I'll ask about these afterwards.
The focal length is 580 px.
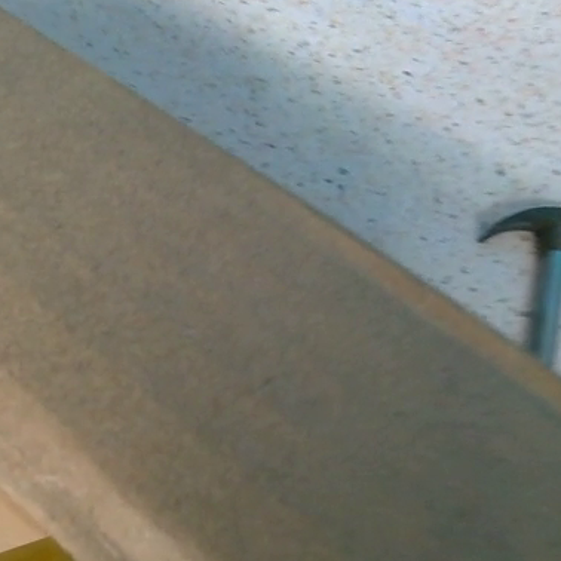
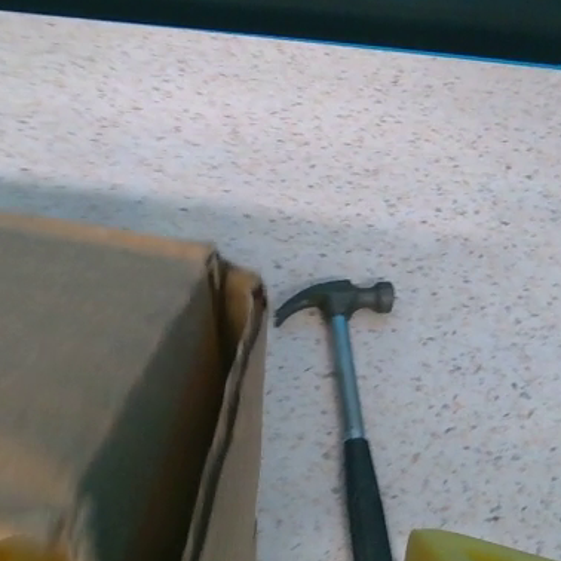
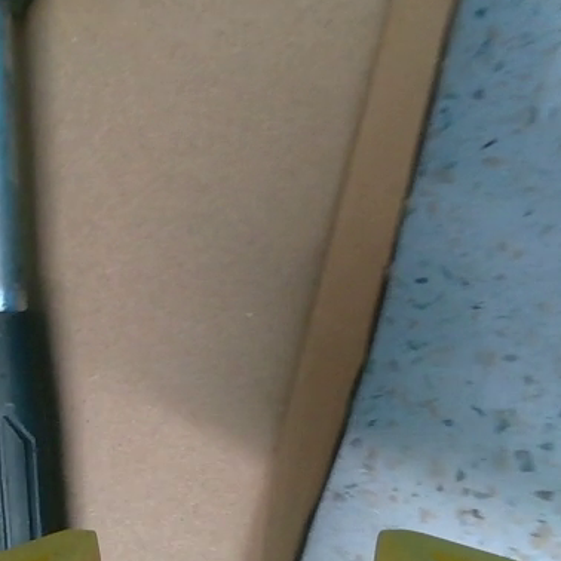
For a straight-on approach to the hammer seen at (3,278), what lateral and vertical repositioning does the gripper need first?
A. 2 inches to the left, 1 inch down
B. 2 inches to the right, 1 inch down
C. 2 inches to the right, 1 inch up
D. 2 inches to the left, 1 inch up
D.
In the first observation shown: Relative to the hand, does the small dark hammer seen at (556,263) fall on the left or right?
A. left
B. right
B.
